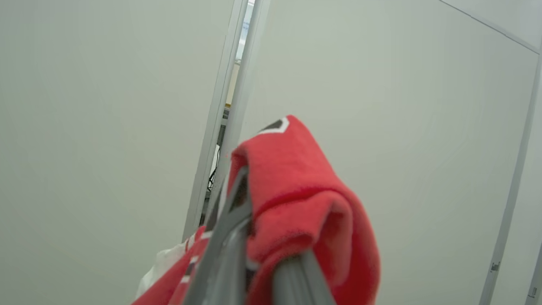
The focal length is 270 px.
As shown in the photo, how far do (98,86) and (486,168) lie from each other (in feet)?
3.693

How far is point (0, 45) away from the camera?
43.9 cm

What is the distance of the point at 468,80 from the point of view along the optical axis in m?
0.812

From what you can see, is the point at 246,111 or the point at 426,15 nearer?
the point at 246,111

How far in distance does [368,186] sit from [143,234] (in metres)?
0.575

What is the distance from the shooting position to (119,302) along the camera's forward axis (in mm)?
545

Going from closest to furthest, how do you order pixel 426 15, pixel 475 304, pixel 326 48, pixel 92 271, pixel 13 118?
pixel 13 118, pixel 92 271, pixel 326 48, pixel 426 15, pixel 475 304

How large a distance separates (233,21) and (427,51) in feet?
1.777

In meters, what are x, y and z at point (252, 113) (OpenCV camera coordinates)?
(-0.045, -0.089, 0.610)

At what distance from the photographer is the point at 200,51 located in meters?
0.565

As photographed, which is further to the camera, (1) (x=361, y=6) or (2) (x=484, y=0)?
(2) (x=484, y=0)

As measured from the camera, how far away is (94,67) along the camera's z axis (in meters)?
0.497

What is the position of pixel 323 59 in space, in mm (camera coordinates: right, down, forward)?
(124, -222, 649)

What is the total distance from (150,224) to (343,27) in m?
0.642

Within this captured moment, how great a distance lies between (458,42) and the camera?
0.784 m

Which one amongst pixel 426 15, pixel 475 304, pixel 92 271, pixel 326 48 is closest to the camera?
pixel 92 271

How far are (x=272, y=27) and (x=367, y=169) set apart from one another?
0.434 metres

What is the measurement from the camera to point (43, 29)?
46.2 centimetres

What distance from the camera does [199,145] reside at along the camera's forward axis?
58.2 centimetres

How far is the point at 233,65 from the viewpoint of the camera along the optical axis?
23.26 inches

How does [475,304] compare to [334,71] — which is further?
[475,304]

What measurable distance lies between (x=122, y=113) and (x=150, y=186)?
0.160 metres

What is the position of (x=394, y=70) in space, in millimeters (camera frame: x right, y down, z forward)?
(327, -218, 718)
